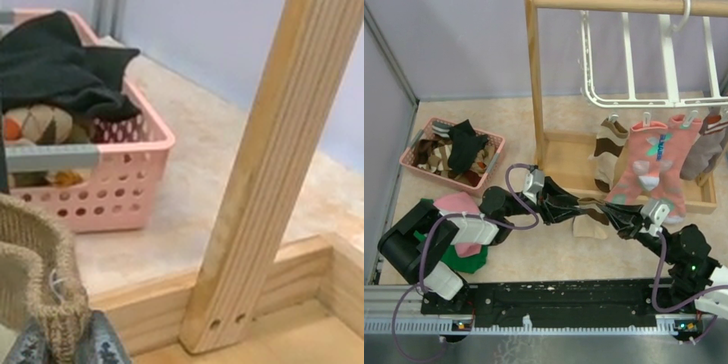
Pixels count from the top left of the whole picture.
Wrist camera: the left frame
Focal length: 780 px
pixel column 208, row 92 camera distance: 89.5 centimeters
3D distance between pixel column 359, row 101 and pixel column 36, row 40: 34.4 centimeters
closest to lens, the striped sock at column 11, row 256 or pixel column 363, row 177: the striped sock at column 11, row 256
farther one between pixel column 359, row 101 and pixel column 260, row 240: pixel column 359, row 101
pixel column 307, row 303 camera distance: 57.1 centimeters
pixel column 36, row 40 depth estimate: 62.5 centimeters
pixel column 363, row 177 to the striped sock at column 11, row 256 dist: 66.6 centimeters
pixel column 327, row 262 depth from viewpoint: 56.3 centimeters
